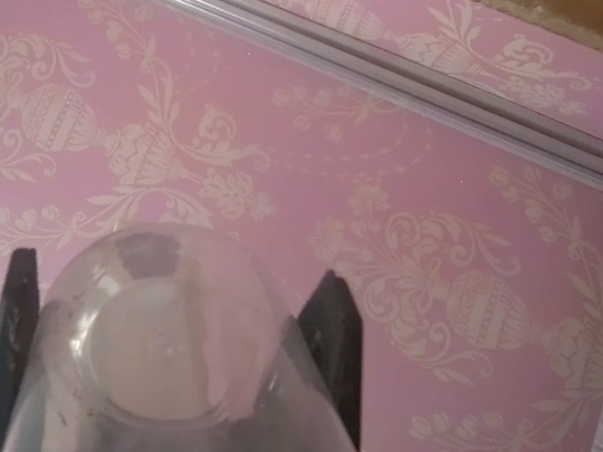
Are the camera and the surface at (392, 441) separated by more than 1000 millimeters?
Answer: no
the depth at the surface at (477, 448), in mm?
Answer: 741 millimeters
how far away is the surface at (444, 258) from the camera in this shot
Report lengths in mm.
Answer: 768 millimeters
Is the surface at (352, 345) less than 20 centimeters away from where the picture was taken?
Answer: yes
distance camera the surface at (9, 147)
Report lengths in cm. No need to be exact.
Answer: 70 centimeters
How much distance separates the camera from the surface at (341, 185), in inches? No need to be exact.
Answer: 30 inches
